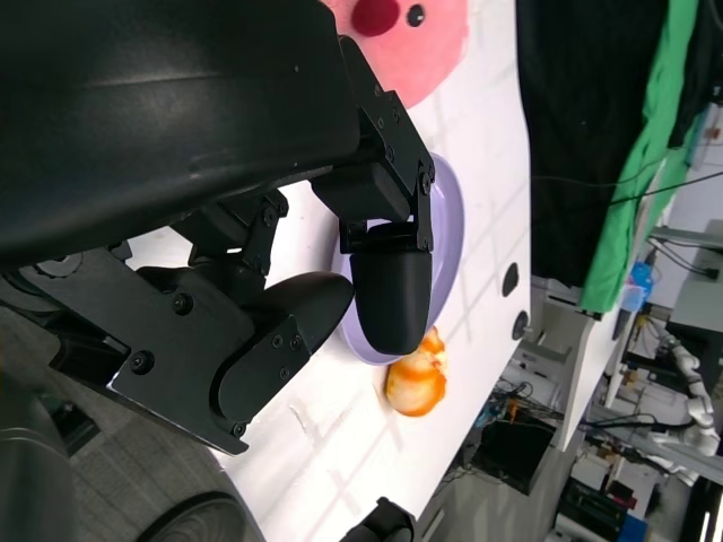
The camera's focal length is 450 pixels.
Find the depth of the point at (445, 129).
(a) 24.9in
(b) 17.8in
b
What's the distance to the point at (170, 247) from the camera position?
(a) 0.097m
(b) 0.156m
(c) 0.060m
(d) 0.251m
d
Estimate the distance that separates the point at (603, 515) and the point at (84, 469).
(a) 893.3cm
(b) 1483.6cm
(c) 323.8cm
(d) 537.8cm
d
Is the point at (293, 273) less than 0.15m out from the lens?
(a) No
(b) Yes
a
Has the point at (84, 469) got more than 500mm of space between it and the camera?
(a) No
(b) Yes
b
